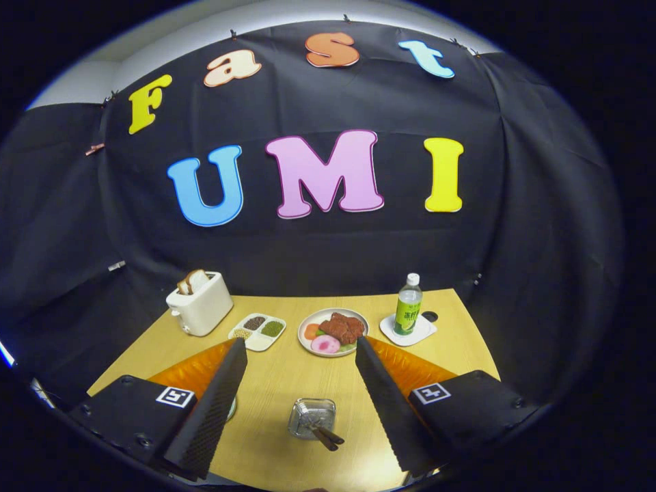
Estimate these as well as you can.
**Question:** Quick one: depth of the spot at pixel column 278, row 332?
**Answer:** 60.6 centimetres

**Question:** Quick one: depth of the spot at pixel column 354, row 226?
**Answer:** 75.4 centimetres

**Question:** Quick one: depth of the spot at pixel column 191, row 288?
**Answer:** 61.2 centimetres

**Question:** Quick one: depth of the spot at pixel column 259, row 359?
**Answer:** 51.1 centimetres

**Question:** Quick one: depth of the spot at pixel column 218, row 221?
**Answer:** 76.1 centimetres

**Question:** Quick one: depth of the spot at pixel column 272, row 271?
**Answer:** 83.7 centimetres

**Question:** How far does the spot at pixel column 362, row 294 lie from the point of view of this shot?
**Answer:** 85.9 centimetres

